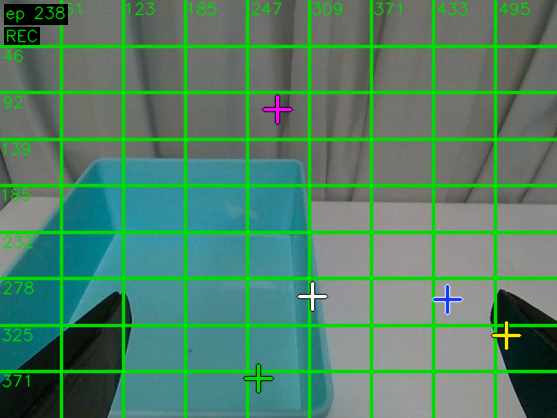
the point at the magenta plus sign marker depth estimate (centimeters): 51.9
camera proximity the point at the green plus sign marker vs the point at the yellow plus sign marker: point at the yellow plus sign marker
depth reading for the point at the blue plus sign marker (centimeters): 47.3
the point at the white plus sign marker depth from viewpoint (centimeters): 33.1
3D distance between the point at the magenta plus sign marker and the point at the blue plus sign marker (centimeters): 27.6
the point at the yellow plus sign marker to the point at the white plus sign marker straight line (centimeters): 23.8
